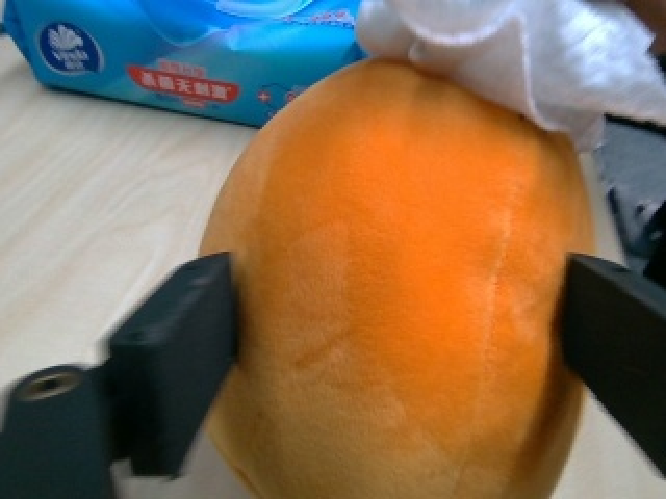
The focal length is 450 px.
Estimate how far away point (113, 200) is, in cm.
21.7
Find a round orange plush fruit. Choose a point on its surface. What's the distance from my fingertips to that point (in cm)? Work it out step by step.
Where the fingertips would meet: pixel (396, 279), depth ≈ 11.4 cm
Round orange plush fruit: pixel (396, 281), depth ≈ 7.9 cm
Ahead = object depth - fingertip depth = 7.9 - 11.4 = -3.5 cm
Right of the fingertips ≈ -0.3 cm
Down from the fingertips ≈ -0.2 cm
Distance = √(ahead² + right² + down²) = √((-3.5)² + (-0.3)² + (-0.2)²) = 3.5 cm
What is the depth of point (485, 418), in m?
0.079
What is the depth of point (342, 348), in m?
0.079
